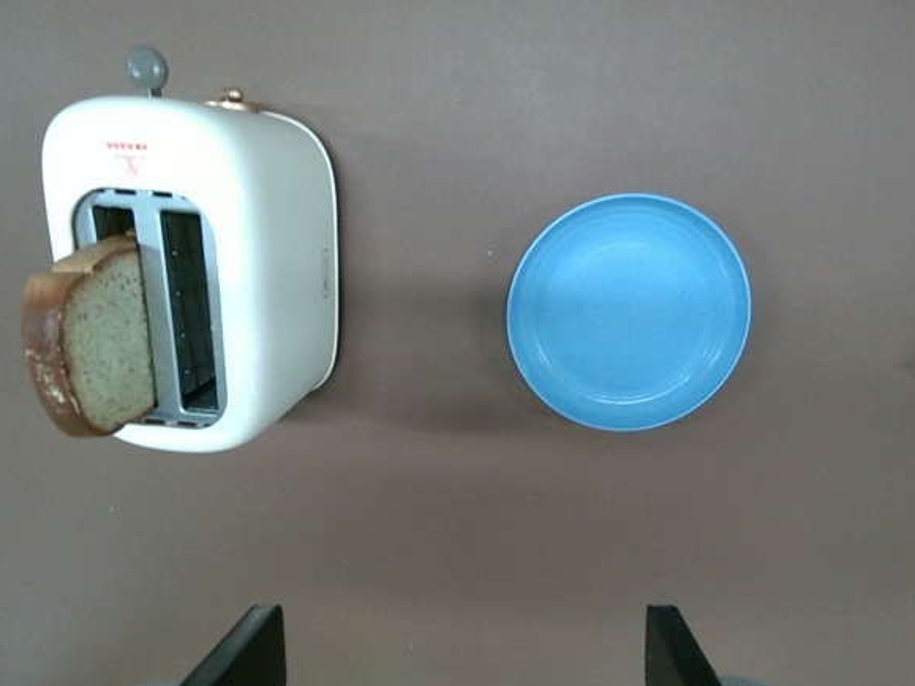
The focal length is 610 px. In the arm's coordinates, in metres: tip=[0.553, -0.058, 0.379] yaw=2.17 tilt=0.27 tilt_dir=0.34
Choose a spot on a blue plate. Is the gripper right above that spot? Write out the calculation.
Blue plate: pixel (629, 299)
Going straight down, the gripper lands at: (524, 306)
Error right in the image ≈ 0.089 m
Error up in the image ≈ 0.004 m
Image right, in the arm's axes = (cos(yaw), sin(yaw)) = (cos(2.17), sin(2.17)) = (-0.564, 0.826)
Image up, in the arm's axes = (-sin(yaw), cos(yaw)) = (-0.826, -0.564)
Move = error right × image right + error up × image up = 0.089 × (-0.564, 0.826) + 0.004 × (-0.826, -0.564) = (-0.053, 0.071) m
New position = tip + move = (0.553, -0.058) + (-0.053, 0.071) = (0.500, 0.013) m
Length of the move = √((-0.053)² + 0.071²) = 0.089 m
Lined up (within 0.02 m)? 0.089 ≥ 0.02, so no
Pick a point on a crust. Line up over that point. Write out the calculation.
Crust: pixel (46, 296)
Going straight down, the gripper lands at: (524, 306)
Error right in the image ≈ -0.238 m
Error up in the image ≈ 0.055 m
Image right, in the arm's axes = (cos(yaw), sin(yaw)) = (cos(2.17), sin(2.17)) = (-0.564, 0.826)
Image up, in the arm's axes = (-sin(yaw), cos(yaw)) = (-0.826, -0.564)
Move = error right × image right + error up × image up = -0.238 × (-0.564, 0.826) + 0.055 × (-0.826, -0.564) = (0.089, -0.228) m
New position = tip + move = (0.553, -0.058) + (0.089, -0.228) = (0.642, -0.286) m
Length of the move = √(0.089² + (-0.228)²) = 0.245 m
Already lined up (within 0.02 m)? 0.245 ≥ 0.02, so no
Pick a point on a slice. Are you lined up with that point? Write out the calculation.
Slice: pixel (84, 307)
Going straight down, the gripper lands at: (524, 306)
Error right in the image ≈ -0.232 m
Error up in the image ≈ 0.046 m
Image right, in the arm's axes = (cos(yaw), sin(yaw)) = (cos(2.17), sin(2.17)) = (-0.564, 0.826)
Image up, in the arm's axes = (-sin(yaw), cos(yaw)) = (-0.826, -0.564)
Move = error right × image right + error up × image up = -0.232 × (-0.564, 0.826) + 0.046 × (-0.826, -0.564) = (0.093, -0.218) m
New position = tip + move = (0.553, -0.058) + (0.093, -0.218) = (0.646, -0.276) m
Length of the move = √(0.093² + (-0.218)²) = 0.237 m
Lined up (within 0.02 m)? 0.237 ≥ 0.02, so no
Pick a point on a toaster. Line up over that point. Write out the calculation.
Toaster: pixel (222, 185)
Going straight down, the gripper lands at: (524, 306)
Error right in the image ≈ -0.169 m
Error up in the image ≈ 0.106 m
Image right, in the arm's axes = (cos(yaw), sin(yaw)) = (cos(2.17), sin(2.17)) = (-0.564, 0.826)
Image up, in the arm's axes = (-sin(yaw), cos(yaw)) = (-0.826, -0.564)
Move = error right × image right + error up × image up = -0.169 × (-0.564, 0.826) + 0.106 × (-0.826, -0.564) = (0.008, -0.199) m
New position = tip + move = (0.553, -0.058) + (0.008, -0.199) = (0.561, -0.257) m
Length of the move = √(0.008² + (-0.199)²) = 0.199 m
Already lined up (within 0.02 m)? 0.199 ≥ 0.02, so no
